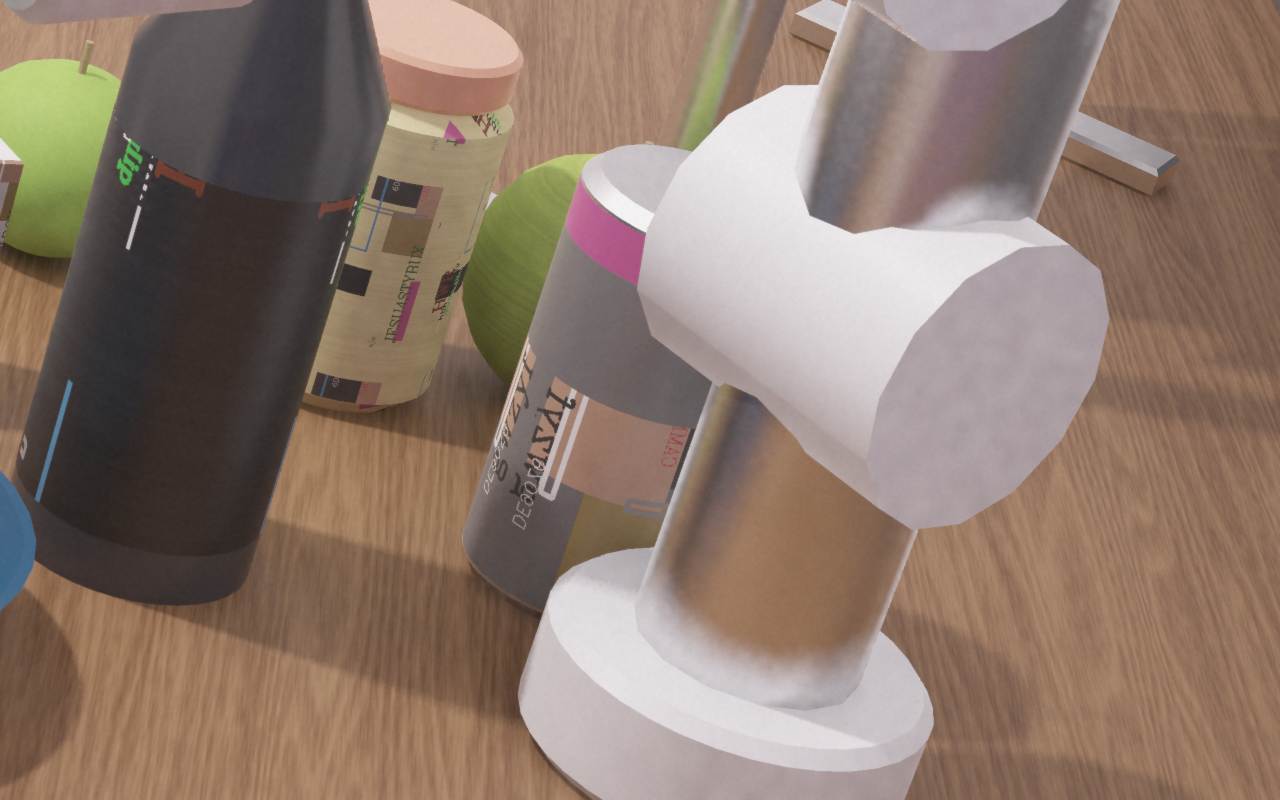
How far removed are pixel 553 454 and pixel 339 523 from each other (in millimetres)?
72

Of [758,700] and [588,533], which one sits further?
[588,533]

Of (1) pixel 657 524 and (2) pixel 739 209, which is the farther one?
(1) pixel 657 524

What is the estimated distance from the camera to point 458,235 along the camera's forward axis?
1.19 metres

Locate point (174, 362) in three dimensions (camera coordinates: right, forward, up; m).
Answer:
(-0.117, 1.037, 0.009)

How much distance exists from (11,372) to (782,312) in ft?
0.88

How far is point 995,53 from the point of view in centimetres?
97.2

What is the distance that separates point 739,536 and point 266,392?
127 millimetres

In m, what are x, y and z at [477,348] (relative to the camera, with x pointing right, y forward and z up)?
(-0.050, 1.276, 0.016)

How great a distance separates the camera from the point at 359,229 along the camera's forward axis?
1174 millimetres

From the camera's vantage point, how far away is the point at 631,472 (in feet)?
3.62

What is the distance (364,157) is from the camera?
1.03 m

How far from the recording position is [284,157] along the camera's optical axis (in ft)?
3.33

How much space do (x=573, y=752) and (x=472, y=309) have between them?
22.4cm

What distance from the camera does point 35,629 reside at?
1037mm

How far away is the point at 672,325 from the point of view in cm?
103.5

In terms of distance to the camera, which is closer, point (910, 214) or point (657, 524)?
point (910, 214)

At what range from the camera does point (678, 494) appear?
1052 mm

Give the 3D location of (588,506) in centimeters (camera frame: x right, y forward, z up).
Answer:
(-1.4, 110.7, -2.9)

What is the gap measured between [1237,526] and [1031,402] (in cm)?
33.2

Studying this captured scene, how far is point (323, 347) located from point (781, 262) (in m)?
0.23
